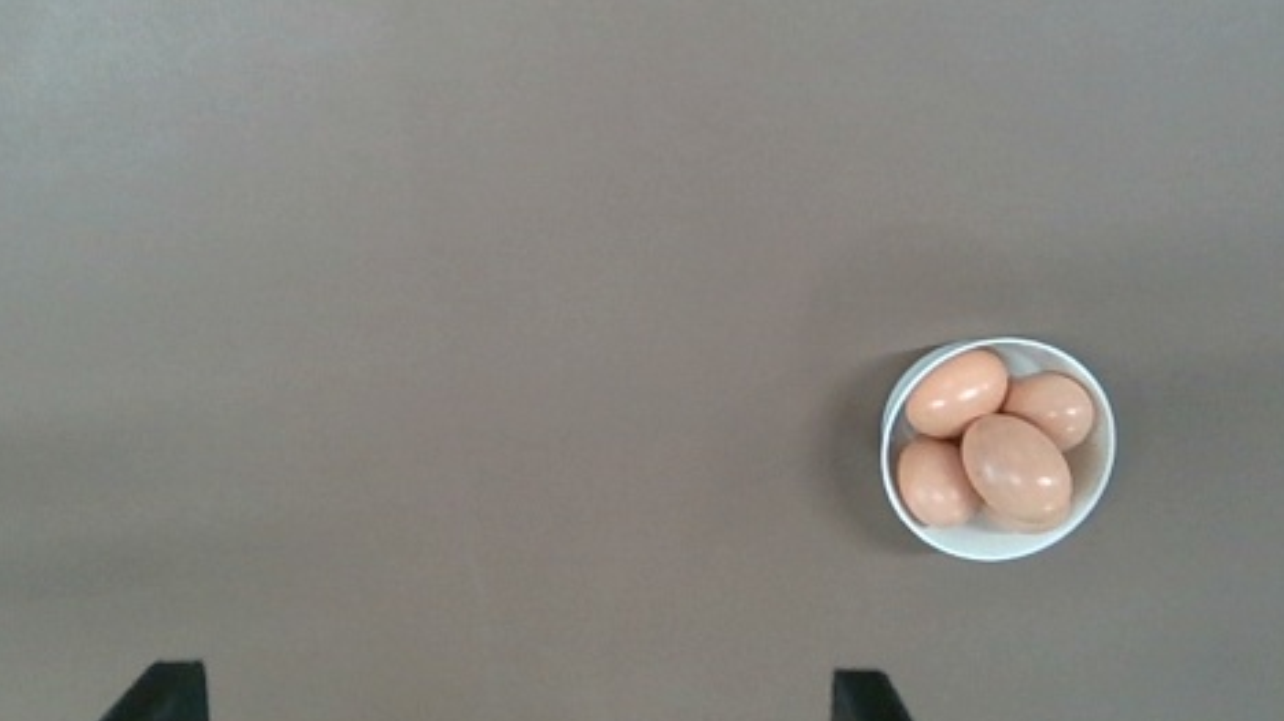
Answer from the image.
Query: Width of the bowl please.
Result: It's about 11.5 centimeters across.
